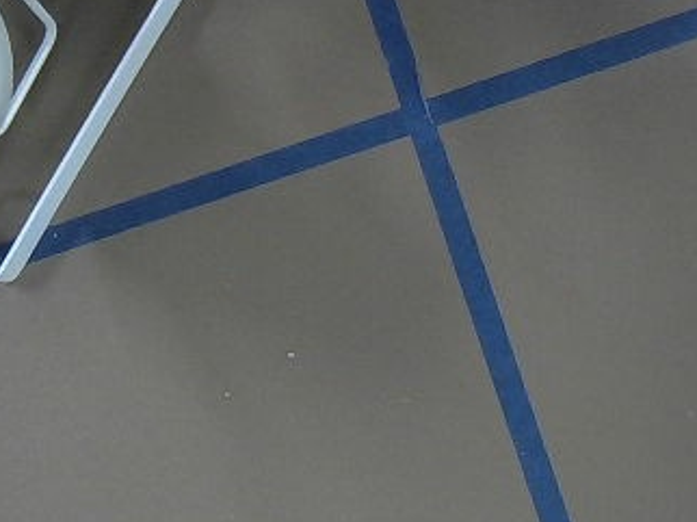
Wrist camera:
**Question:** 70 cm — is the point at (37, 170) closer than that to the camera? True or false?
**Answer:** True.

**Question:** How far from the camera would you say the point at (85, 167) is?
**Answer:** 35.3 cm.

**Question:** Can you tell if the point at (641, 403) is more than 80 cm away from the camera? True or false?
**Answer:** False.

**Question:** i need the depth for the point at (163, 425)
**Answer:** 34.5 cm.

**Question:** Please tell me the depth of the point at (624, 198) as seen from the camera.
**Answer:** 33.9 cm.

**Question:** Less than 70 cm between the lens and the point at (340, 263)? True or false?
**Answer:** True.

